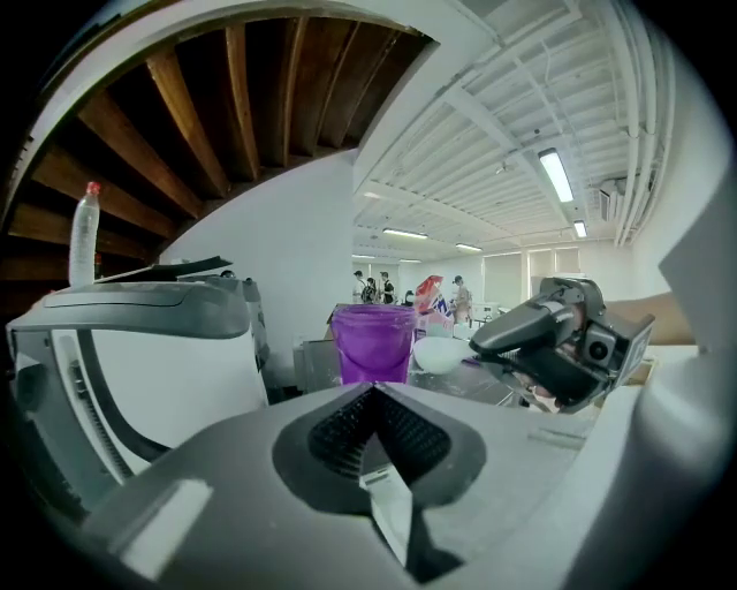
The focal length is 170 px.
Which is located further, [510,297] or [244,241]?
[510,297]

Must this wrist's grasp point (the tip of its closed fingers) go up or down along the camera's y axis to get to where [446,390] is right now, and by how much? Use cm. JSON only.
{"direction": "down", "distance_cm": 13.8}

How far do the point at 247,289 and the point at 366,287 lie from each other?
3.69m

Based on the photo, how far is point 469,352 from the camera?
136 mm

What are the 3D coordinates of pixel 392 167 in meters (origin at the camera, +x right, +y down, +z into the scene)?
(0.284, -1.642, 1.910)

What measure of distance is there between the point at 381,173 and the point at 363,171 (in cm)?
49.7

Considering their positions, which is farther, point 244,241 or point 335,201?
point 335,201

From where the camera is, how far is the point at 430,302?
22.60 inches

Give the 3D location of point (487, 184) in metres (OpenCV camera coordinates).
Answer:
(1.673, -1.585, 1.940)

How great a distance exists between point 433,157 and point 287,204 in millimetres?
1691

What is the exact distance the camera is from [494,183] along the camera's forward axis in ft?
6.14

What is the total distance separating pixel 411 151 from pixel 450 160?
49.1cm

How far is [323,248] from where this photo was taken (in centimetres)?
152.5

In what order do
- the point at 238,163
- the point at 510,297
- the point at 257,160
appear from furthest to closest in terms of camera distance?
the point at 510,297, the point at 257,160, the point at 238,163

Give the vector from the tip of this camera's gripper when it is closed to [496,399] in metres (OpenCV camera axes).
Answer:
(0.234, 0.143, 0.149)

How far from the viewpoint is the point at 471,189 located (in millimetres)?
2156

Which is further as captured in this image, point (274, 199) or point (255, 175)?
point (274, 199)

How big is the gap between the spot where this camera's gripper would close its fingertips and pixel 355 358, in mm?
189

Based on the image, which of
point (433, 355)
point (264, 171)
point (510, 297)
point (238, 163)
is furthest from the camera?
point (510, 297)

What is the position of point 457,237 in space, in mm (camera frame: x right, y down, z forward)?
(2390, -1593, 4305)

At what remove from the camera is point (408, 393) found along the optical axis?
9.1 cm

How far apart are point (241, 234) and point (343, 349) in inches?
56.53

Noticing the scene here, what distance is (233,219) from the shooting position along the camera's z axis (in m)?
1.11

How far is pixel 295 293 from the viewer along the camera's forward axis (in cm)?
145.0

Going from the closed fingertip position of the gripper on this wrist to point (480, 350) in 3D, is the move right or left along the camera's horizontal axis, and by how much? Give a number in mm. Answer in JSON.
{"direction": "right", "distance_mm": 86}

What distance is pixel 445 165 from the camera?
173.9 cm

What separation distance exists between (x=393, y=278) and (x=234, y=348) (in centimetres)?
500.8
